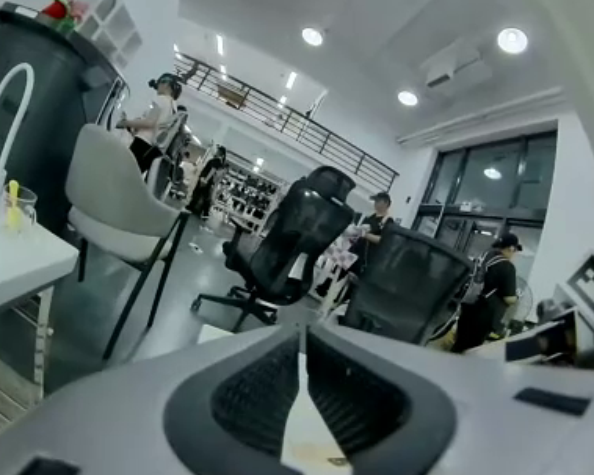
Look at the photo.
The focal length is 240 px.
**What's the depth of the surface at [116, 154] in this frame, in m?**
0.562m

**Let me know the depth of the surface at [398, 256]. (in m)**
1.119m

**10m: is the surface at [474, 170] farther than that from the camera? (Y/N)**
N

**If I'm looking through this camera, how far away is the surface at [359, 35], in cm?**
463.0cm

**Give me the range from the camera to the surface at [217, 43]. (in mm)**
5217mm

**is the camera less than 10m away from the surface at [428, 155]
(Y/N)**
Y

